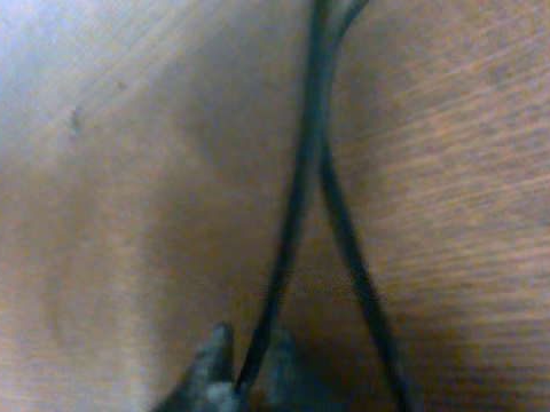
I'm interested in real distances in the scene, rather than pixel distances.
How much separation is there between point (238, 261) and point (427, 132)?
63 millimetres

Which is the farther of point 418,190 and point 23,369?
point 23,369

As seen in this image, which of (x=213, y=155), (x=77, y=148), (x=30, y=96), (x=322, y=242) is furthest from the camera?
(x=30, y=96)

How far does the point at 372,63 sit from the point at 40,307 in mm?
206

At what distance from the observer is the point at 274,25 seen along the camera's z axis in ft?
0.360

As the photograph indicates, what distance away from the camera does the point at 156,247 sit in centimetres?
13.7

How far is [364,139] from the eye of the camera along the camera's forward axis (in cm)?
9.1

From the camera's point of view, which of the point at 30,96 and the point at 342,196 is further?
the point at 30,96

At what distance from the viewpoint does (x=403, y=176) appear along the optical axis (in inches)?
3.33

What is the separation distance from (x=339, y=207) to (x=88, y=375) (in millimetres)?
142

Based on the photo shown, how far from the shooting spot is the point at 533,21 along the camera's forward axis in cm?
7.2

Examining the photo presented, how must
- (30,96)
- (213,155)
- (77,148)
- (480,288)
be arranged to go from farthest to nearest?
(30,96) → (77,148) → (213,155) → (480,288)

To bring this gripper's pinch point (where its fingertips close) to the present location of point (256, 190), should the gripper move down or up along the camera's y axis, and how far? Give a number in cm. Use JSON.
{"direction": "up", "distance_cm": 3.9}

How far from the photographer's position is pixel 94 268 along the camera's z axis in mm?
163

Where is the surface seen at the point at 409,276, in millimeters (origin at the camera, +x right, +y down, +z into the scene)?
(29, 15, 82)

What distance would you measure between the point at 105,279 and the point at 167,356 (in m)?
0.049

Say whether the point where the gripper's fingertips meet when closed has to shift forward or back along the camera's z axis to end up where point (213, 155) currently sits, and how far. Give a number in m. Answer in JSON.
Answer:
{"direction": "forward", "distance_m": 0.027}

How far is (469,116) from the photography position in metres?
0.078

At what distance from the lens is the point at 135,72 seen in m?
0.154

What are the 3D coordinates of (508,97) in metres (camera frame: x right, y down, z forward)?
(0.045, -0.021, 0.074)

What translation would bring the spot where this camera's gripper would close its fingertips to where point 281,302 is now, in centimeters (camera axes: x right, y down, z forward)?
(0.7, -0.8, 0.7)

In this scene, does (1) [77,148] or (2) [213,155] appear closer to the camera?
(2) [213,155]

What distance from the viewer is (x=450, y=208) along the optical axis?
7.8 centimetres

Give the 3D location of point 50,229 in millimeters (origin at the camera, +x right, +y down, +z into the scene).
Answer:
(-121, 13, 195)

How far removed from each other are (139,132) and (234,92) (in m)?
0.053

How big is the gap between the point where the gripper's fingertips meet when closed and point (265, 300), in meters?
0.013

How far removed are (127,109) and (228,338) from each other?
115 mm
